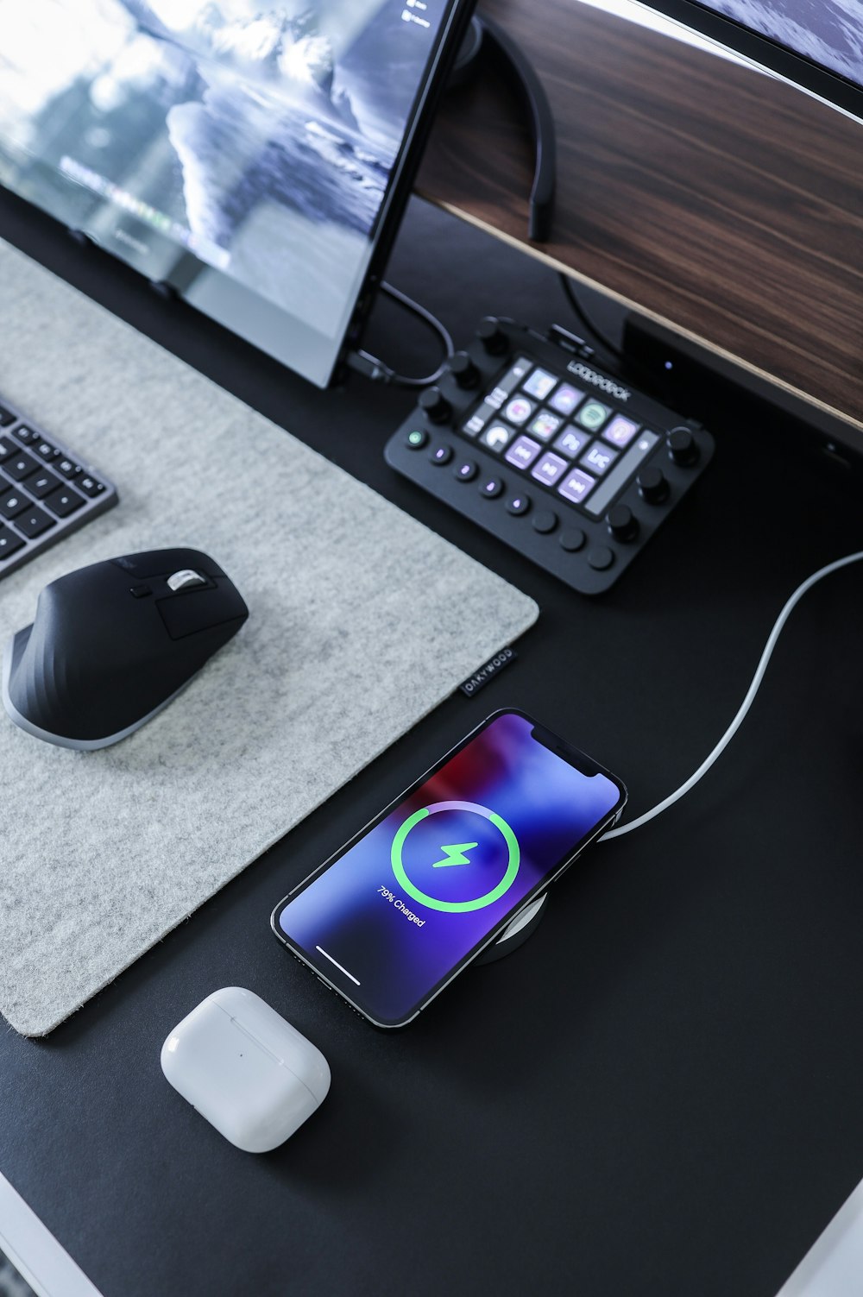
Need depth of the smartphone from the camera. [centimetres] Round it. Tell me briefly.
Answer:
Approximately 60 centimetres.
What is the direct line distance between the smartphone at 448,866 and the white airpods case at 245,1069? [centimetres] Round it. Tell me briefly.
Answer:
About 11 centimetres apart.
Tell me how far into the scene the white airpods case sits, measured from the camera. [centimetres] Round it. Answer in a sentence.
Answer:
It's 57 centimetres away.
